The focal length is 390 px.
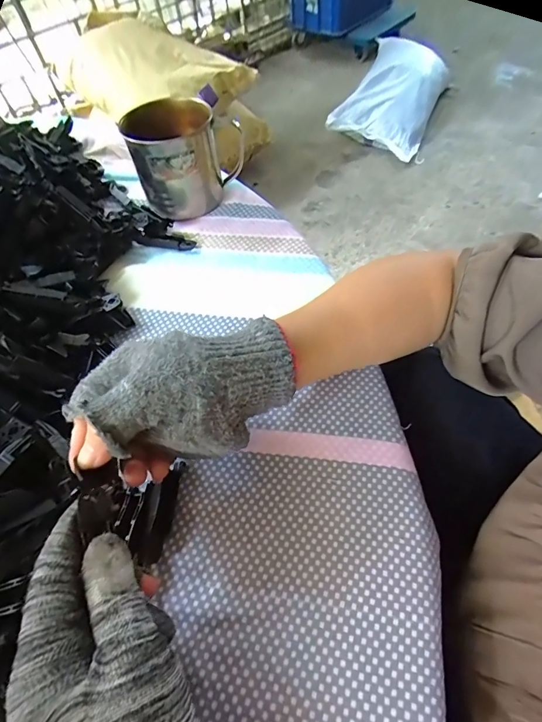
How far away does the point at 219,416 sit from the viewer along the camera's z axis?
0.216 meters

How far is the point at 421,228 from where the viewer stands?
1604 mm

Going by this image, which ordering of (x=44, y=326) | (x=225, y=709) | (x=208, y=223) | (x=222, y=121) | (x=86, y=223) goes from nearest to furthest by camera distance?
(x=225, y=709)
(x=44, y=326)
(x=86, y=223)
(x=208, y=223)
(x=222, y=121)

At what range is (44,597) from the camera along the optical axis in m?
0.162

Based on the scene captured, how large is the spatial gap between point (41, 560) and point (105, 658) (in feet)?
0.167

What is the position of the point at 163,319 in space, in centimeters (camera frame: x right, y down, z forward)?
(-10.0, -3.9, 35.8)

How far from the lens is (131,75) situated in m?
1.468

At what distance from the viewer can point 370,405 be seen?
0.961 feet

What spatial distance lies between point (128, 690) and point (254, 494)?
0.131m

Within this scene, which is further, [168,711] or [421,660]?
[421,660]

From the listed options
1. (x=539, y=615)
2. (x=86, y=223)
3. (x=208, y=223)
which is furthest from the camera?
(x=208, y=223)

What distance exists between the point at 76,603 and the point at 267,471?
0.136m

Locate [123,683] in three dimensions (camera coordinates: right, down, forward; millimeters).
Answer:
(-56, 121, 146)

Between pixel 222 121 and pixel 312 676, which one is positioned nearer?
pixel 312 676

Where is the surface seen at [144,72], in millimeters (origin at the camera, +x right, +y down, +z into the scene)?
(-474, -1077, 1446)

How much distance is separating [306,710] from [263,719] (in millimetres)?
23

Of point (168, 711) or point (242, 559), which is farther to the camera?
point (242, 559)

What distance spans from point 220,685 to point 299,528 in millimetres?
91

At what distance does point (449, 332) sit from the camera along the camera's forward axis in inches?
12.15

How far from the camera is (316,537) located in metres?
0.247

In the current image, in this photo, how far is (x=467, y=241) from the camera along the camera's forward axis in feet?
5.373

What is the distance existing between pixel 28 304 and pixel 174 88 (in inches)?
59.51

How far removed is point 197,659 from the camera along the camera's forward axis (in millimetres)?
215
